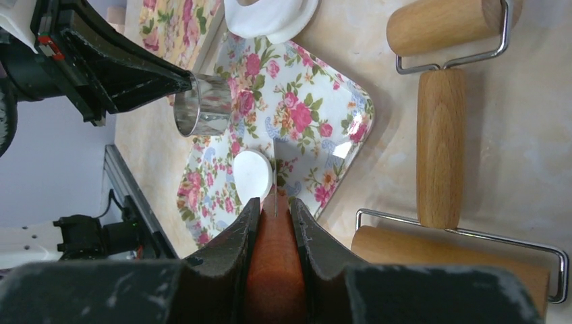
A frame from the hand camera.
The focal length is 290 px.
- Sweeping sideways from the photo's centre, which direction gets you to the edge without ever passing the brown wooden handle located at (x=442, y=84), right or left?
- left
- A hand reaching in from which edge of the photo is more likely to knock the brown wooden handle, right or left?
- right
